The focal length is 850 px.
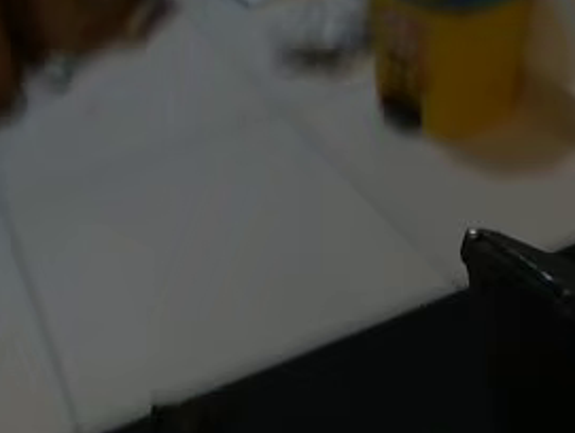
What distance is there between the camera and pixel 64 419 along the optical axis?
40.73 inches

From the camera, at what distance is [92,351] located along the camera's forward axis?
111.7 cm

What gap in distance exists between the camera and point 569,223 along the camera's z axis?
1.241 metres

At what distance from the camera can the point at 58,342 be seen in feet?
3.710

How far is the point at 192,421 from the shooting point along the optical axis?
962 millimetres

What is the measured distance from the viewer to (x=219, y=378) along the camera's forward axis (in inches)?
42.13

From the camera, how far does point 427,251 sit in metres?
1.220

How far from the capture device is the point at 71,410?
104.2 cm
